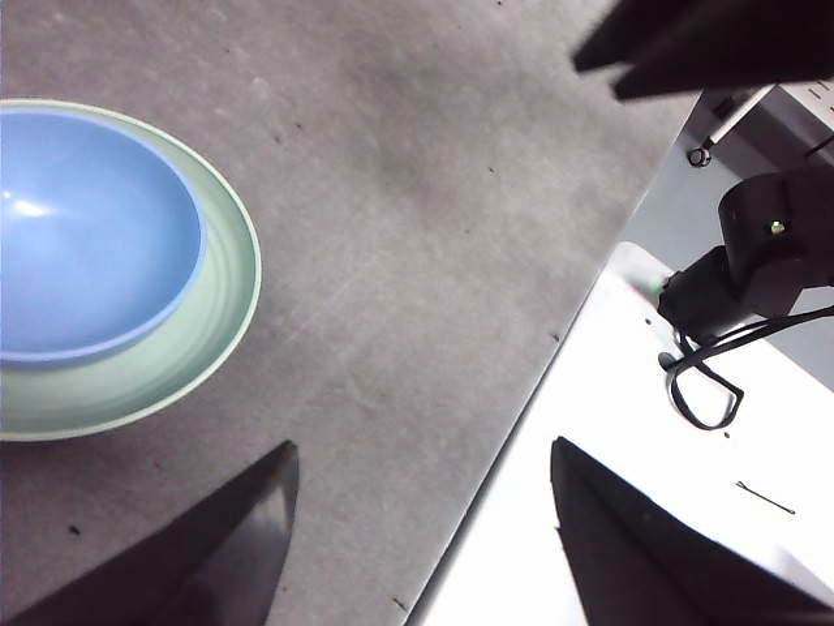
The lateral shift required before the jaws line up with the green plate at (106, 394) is 0.148 metres left.
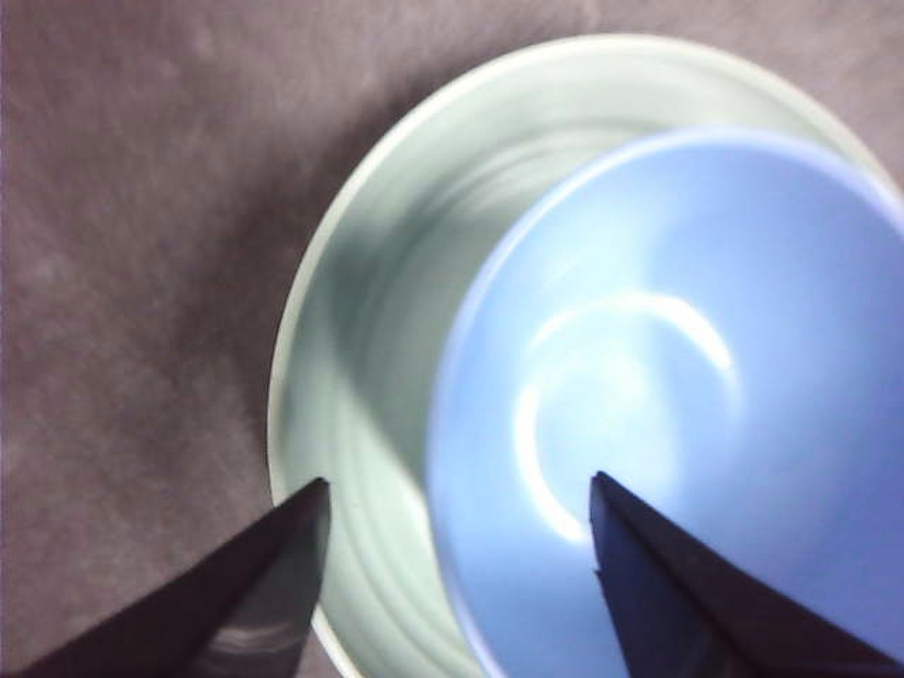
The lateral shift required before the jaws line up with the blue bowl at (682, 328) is 0.065 metres right.
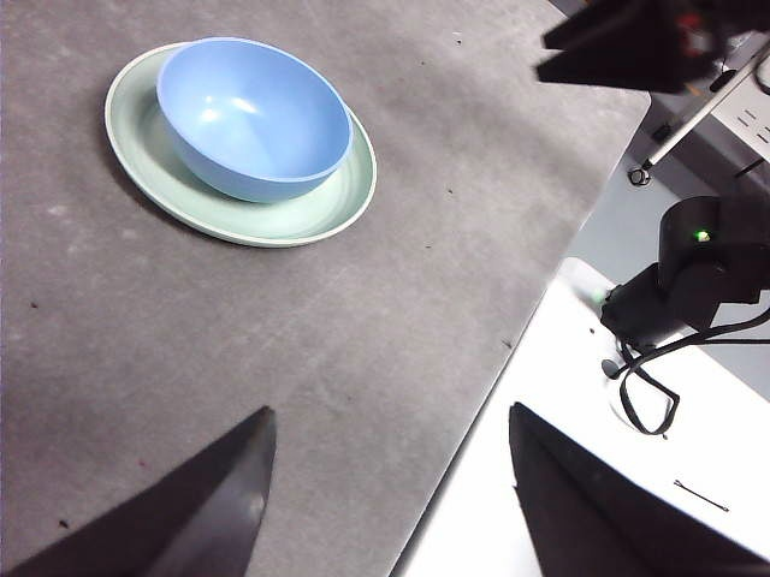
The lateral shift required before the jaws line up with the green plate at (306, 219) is 0.070 metres left.
